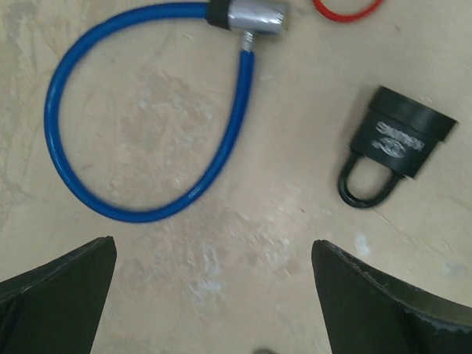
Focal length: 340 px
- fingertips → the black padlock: 0.164 metres
